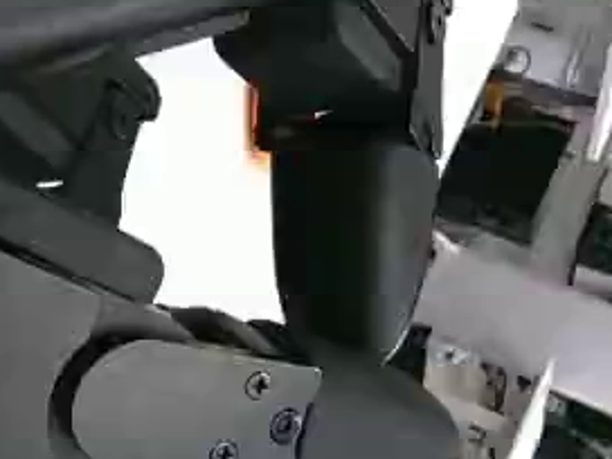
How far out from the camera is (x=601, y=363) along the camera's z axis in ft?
10.29

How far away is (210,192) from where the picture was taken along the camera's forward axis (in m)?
0.43

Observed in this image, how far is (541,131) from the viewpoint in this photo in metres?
2.90

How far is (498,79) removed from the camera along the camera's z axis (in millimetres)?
2850

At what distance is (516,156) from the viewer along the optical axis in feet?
9.59

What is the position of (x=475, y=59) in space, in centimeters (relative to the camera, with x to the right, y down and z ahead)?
(16.1, -16.2, 83.8)

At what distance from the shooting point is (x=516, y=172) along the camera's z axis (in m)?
2.92

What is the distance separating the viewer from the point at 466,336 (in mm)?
3337

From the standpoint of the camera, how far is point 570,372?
10.404ft

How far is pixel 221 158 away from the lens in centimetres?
43.3

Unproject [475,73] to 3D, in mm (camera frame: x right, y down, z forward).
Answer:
(164, -152, 856)
